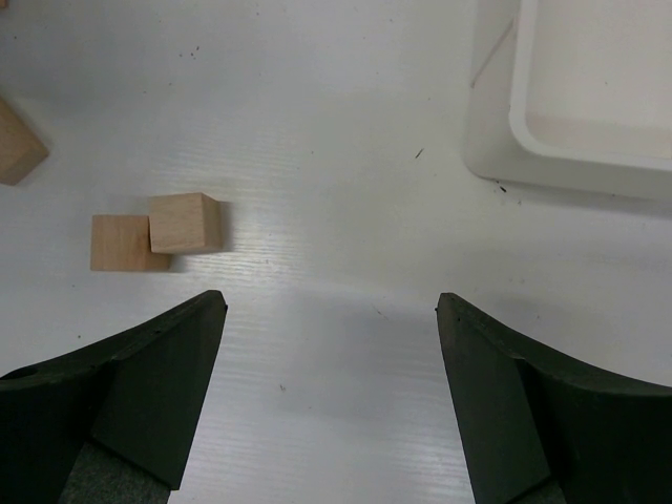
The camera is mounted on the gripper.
Prompt: Suppose the brown block seen at (120, 236) gets nudged to the right in the picture; would it end up more centred?
Response: Yes

Prompt: Suppose the photo is turned upside down. Does the brown block seen at (120, 236) end up nearer the top than the light-tan block seen at (22, 149)?
Response: Yes

